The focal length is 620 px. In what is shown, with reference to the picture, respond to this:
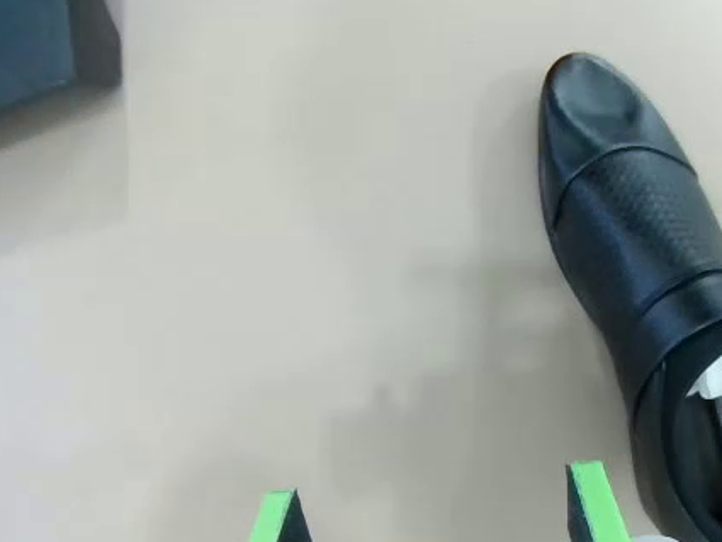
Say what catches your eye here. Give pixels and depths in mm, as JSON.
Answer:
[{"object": "shoe", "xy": [661, 286], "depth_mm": 245}]

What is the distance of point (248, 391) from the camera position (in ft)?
1.078

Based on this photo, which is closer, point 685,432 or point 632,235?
point 685,432

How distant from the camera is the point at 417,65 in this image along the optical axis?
1.095 feet

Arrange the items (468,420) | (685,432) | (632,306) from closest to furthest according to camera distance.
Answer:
(685,432) → (632,306) → (468,420)

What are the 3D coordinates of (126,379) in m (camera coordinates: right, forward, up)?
(-0.136, 0.335, -0.060)

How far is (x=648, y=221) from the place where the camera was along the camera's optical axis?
0.261 metres

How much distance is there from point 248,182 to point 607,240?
0.191 m

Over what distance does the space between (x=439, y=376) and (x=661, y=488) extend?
0.129m

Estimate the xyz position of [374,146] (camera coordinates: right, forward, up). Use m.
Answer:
(0.007, 0.332, 0.068)

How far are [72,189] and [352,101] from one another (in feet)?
0.577

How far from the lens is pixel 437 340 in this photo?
32.2 centimetres

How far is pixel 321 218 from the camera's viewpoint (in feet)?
1.089

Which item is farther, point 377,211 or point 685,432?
point 377,211

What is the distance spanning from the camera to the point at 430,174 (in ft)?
1.078

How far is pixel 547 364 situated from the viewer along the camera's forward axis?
31.6cm

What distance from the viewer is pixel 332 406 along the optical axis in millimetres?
324

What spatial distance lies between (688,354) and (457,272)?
0.132 meters
